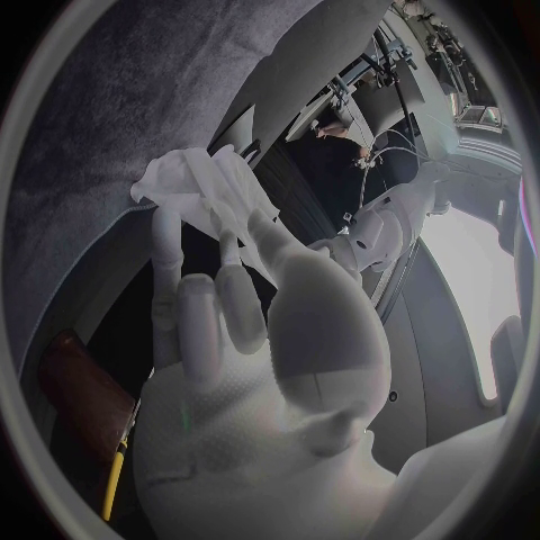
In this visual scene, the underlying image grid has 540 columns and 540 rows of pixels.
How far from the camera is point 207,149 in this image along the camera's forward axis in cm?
17.9

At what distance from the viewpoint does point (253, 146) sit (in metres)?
0.347

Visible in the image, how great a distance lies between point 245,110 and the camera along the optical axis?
18.1 centimetres

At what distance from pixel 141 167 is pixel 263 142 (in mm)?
415

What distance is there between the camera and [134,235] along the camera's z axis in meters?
0.157

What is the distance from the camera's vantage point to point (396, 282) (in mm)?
534

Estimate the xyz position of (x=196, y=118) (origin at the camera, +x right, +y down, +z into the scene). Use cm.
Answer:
(-6.9, -12.1, 11.4)

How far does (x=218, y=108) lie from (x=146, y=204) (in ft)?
0.382

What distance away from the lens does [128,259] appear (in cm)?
17.7

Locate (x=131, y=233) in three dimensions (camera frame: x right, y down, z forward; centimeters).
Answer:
(-17.0, -3.7, 14.6)

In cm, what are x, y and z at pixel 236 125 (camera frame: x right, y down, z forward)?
(-4.4, -17.7, 19.1)

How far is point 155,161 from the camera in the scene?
0.352 ft

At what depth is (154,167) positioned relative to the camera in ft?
0.359

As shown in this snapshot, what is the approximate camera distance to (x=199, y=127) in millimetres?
129

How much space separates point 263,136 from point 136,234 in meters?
0.371
